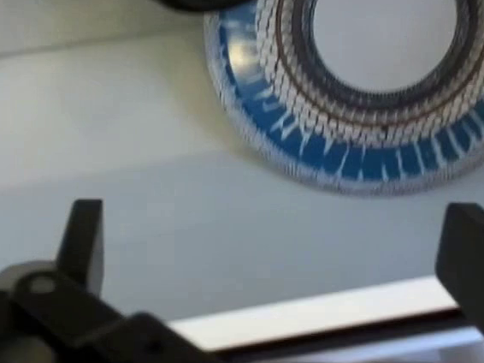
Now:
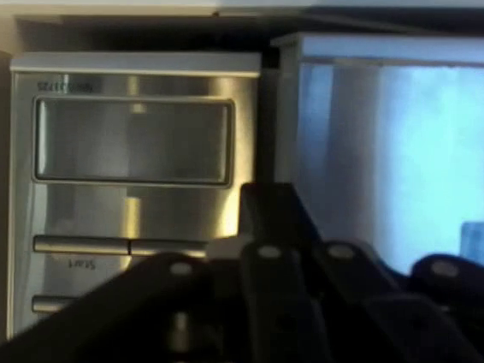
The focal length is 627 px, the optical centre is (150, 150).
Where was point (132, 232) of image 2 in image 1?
out of view
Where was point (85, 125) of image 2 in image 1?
out of view
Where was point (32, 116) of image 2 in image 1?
out of view
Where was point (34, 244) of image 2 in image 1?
out of view
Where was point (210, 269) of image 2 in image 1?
on the gripper
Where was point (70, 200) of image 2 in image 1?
out of view
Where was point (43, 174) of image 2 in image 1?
out of view
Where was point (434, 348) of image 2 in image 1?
on the gripper
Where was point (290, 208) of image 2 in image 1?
on the gripper
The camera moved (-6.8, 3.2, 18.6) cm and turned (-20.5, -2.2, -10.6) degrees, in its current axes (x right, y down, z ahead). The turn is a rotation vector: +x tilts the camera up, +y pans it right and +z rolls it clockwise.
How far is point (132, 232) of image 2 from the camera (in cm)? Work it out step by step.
Match in image 1: out of view, so can't triangulate
Depth ≈ 21.8 cm
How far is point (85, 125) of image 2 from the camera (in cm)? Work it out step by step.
Match in image 1: out of view, so can't triangulate
Depth ≈ 21.7 cm
